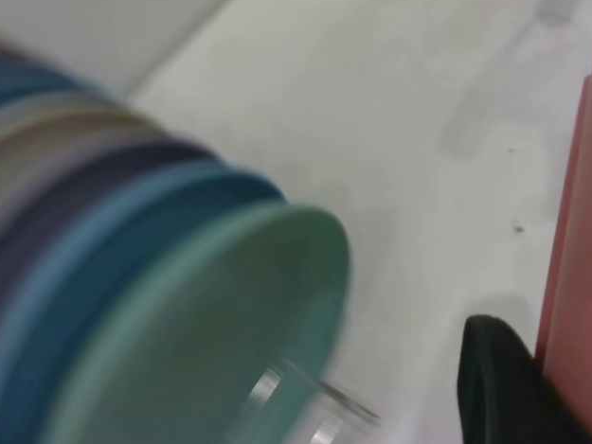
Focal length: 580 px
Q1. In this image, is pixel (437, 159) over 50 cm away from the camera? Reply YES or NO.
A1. NO.

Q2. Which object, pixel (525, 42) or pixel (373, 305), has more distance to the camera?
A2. Pixel (525, 42).

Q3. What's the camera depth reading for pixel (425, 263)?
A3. 28.2 cm.

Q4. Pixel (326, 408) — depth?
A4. 26.2 cm.

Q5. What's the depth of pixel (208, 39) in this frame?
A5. 37.7 cm.

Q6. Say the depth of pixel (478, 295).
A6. 27.0 cm.

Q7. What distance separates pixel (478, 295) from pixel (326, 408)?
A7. 8.8 cm.

